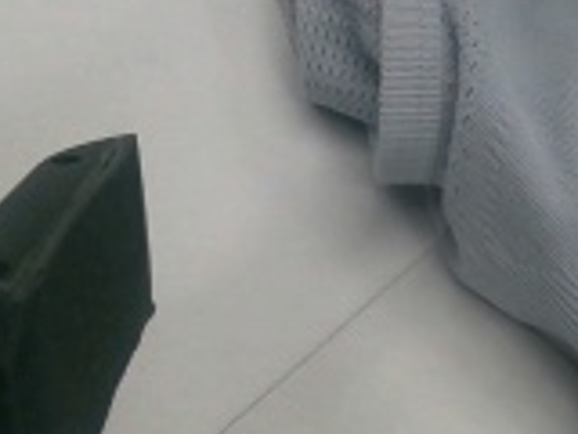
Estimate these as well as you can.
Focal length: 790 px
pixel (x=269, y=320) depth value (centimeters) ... 18.1
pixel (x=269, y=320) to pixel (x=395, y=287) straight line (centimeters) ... 3.3
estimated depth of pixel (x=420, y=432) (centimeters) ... 17.2
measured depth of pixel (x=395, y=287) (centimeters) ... 19.1
